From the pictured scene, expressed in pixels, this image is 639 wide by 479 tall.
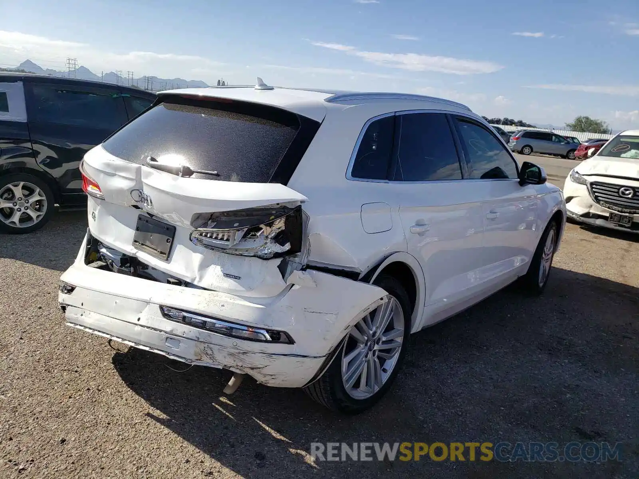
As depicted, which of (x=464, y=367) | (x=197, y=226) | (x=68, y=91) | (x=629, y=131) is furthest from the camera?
(x=629, y=131)

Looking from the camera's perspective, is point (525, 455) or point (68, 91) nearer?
point (525, 455)

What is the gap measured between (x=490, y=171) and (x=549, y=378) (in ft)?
5.42

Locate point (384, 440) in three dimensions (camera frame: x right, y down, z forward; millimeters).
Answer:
(354, 1100, 3037)

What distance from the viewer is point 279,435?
2.99 metres

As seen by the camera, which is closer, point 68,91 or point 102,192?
point 102,192

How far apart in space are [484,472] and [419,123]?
7.15 ft

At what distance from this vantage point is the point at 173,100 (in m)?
3.44

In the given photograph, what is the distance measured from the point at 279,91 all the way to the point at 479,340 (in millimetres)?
2607

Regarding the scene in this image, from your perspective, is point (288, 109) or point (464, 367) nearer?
point (288, 109)

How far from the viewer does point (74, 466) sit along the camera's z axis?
260 cm

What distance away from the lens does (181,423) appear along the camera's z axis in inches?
118

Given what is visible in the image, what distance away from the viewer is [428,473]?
282 cm

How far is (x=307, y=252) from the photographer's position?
265 cm

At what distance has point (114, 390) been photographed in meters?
3.27

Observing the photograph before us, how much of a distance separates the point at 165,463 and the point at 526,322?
3543 millimetres

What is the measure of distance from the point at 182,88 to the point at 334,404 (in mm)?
2280

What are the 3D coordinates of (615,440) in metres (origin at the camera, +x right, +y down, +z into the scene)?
(1.73, 1.17, 3.26)

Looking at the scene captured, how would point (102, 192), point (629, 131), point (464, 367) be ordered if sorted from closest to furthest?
point (102, 192) < point (464, 367) < point (629, 131)

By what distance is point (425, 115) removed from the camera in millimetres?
3840

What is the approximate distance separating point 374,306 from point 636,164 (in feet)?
25.6

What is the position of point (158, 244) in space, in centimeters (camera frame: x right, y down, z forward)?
(-82, 2, 285)

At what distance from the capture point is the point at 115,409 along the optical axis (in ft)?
10.1
